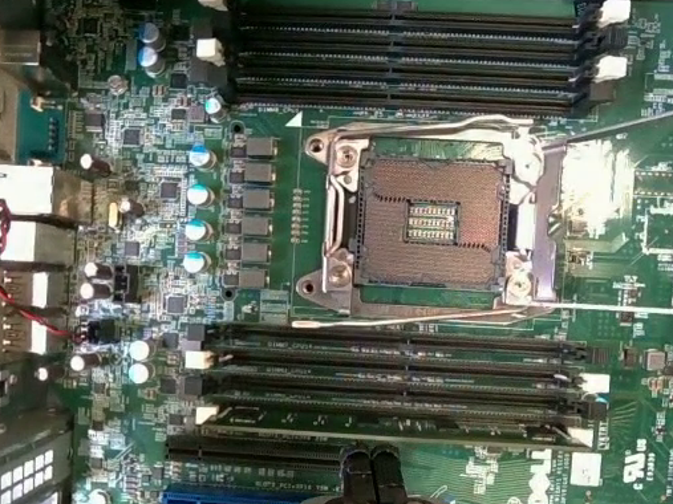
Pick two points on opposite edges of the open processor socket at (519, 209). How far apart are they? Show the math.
Real size ≈ 7.7 cm
Edge pixels: (515, 120), (524, 317)
Size in the image = sqrt((524 - 515)^2 + (317 - 120)^2) = 197 px
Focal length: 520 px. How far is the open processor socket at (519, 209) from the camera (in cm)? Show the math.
Depth = focal length * real size / size in the image = 520 * 7.7 / 197 = 20.3 cm
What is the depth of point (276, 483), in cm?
21.5
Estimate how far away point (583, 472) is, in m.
0.209
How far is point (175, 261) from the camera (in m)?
0.213
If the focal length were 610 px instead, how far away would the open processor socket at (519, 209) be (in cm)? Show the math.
Depth = focal length * real size / size in the image = 610 * 7.7 / 197 = 23.8 cm
